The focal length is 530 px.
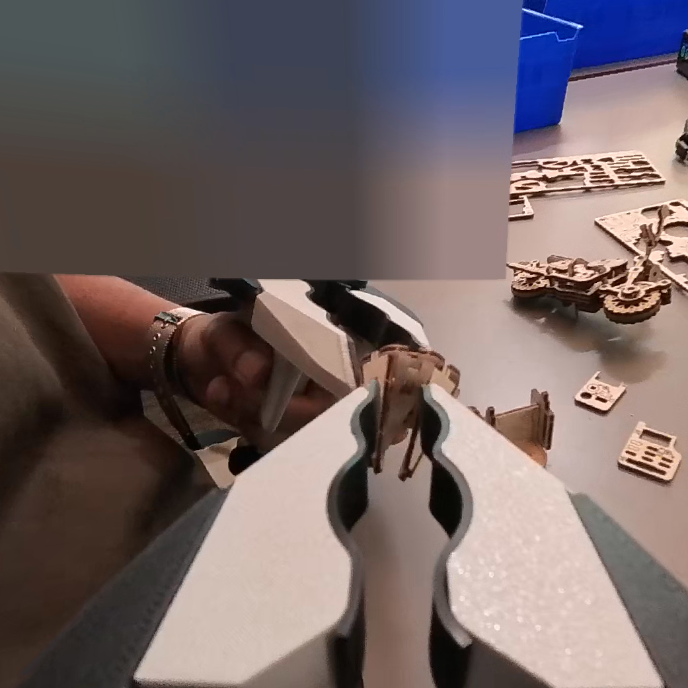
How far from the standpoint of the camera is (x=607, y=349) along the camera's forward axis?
0.354 m

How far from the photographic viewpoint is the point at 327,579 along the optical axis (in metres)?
0.073

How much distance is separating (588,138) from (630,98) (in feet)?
0.548

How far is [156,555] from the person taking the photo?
0.263 ft

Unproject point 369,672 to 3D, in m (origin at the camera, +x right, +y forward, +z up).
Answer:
(0.012, 0.210, -0.143)

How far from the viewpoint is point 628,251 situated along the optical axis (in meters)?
0.451

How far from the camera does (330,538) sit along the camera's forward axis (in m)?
0.080

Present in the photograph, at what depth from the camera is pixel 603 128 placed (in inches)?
27.22

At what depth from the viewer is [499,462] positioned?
96 mm

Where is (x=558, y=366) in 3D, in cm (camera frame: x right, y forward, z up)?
(14.8, 34.8, -1.7)

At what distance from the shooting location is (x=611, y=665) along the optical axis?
0.056 meters

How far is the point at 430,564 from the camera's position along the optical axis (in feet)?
0.811

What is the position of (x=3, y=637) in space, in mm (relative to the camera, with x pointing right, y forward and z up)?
(-132, 210, -117)
